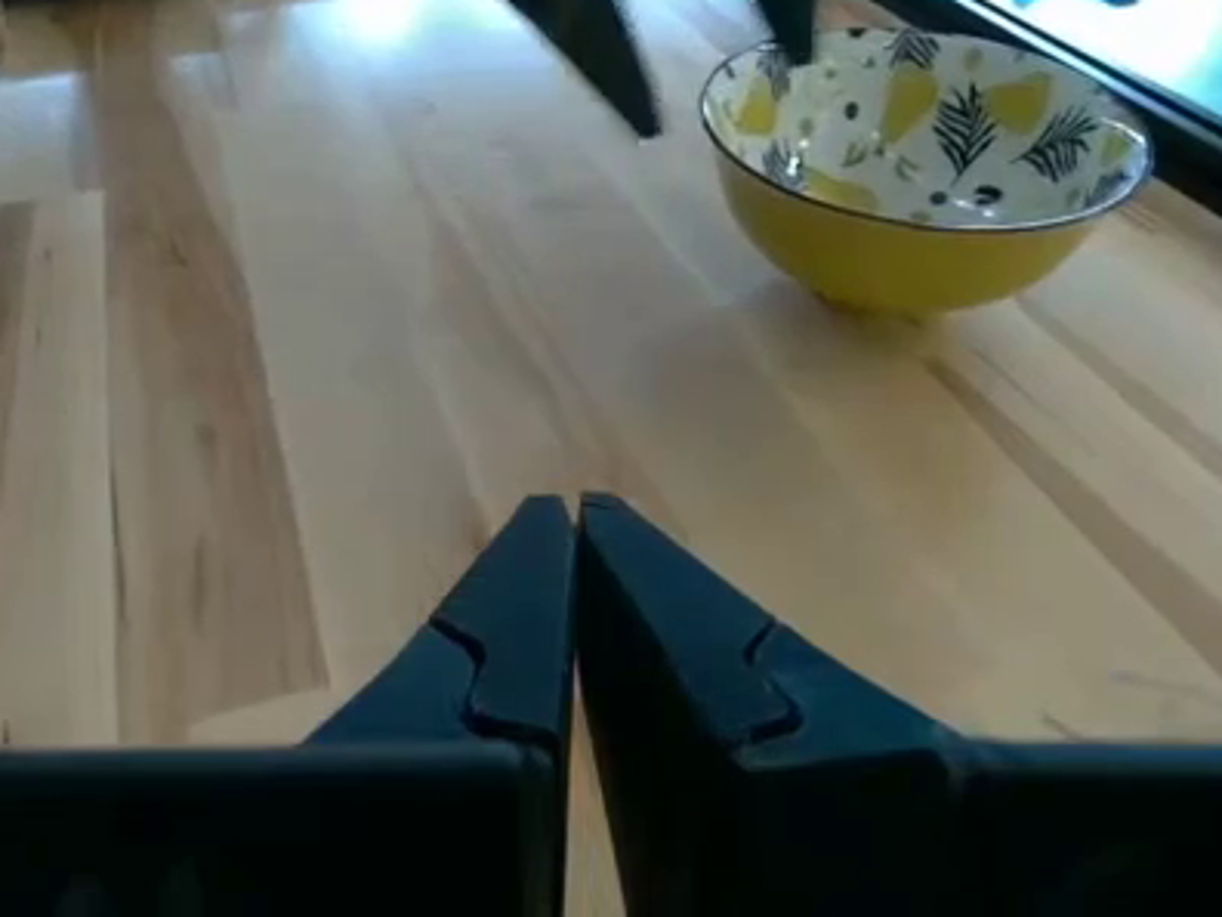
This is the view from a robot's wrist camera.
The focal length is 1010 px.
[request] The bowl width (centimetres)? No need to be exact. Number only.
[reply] 11
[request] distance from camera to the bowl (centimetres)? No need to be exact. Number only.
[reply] 33
